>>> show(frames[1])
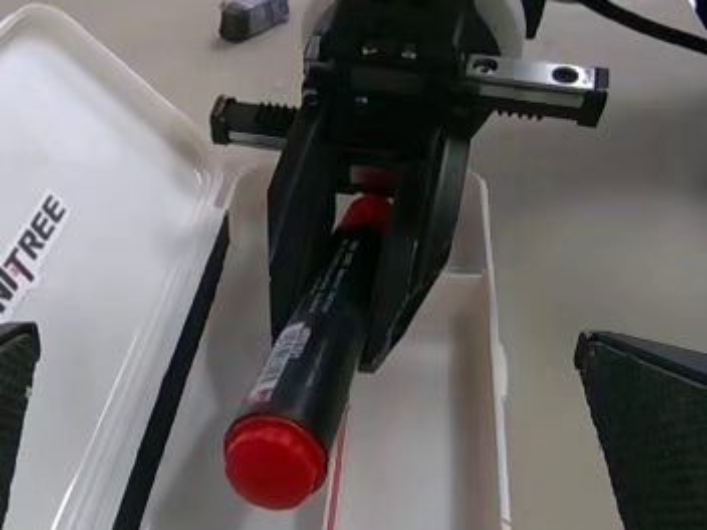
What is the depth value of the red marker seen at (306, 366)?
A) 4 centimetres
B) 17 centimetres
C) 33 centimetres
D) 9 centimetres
B
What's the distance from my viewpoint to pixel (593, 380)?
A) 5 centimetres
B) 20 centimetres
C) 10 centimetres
C
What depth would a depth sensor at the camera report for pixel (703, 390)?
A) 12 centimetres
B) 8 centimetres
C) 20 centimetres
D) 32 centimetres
B
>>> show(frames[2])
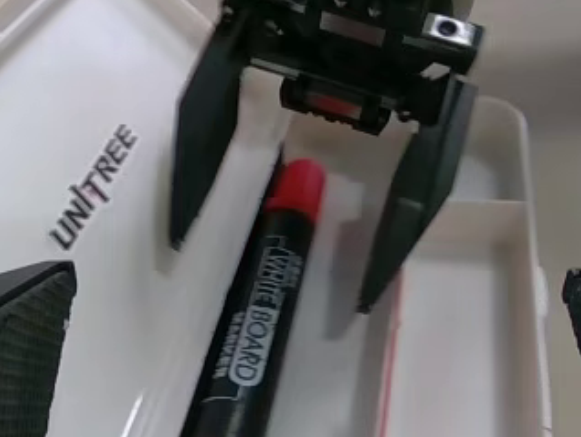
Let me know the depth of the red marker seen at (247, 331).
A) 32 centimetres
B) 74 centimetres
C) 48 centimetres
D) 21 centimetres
D
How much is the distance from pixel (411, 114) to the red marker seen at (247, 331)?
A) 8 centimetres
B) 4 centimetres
A
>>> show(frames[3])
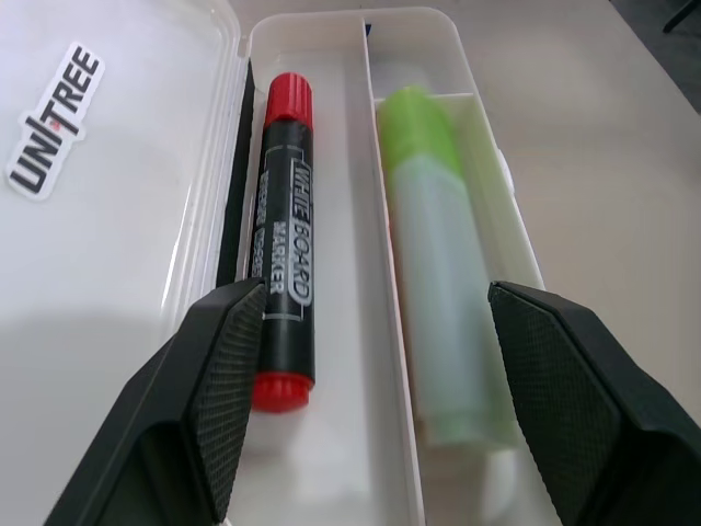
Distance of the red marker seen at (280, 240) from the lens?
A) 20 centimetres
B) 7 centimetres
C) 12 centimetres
C
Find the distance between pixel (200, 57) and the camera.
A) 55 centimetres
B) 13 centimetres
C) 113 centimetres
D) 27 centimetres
B
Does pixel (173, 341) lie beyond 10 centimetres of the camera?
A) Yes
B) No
B
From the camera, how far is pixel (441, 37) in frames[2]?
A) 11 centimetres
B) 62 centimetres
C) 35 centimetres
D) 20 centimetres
D
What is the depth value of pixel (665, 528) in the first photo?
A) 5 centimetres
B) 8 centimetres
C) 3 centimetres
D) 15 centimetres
B
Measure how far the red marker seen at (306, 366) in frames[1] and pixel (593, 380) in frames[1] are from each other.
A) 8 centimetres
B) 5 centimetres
A
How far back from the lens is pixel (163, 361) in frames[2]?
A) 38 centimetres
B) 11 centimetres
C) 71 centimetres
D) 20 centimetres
D
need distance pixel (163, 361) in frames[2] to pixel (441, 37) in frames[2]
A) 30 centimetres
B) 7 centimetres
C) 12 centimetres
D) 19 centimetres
C
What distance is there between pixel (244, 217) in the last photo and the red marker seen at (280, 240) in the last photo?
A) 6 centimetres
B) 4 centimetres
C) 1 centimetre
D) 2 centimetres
D
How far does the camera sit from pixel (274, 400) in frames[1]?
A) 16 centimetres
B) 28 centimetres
A
